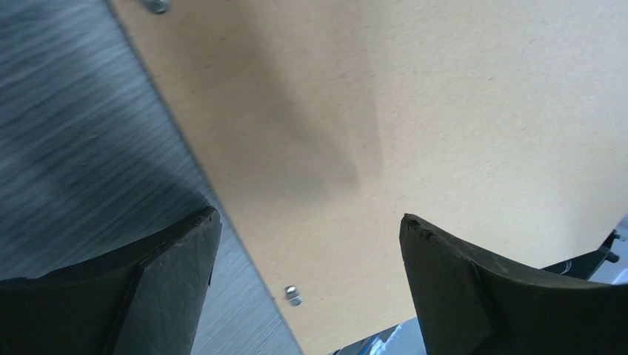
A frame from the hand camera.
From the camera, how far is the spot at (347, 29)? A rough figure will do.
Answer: approx. 0.14 meters
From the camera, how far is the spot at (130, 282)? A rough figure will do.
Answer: approx. 0.08 meters
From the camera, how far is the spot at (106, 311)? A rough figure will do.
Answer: approx. 0.07 meters
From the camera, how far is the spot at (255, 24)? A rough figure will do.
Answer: approx. 0.12 meters
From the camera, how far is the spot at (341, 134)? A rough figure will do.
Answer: approx. 0.16 meters
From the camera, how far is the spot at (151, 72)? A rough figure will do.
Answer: approx. 0.11 meters
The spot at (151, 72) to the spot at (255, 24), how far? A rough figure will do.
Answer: approx. 0.04 meters
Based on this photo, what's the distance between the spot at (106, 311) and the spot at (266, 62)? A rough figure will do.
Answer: approx. 0.10 meters
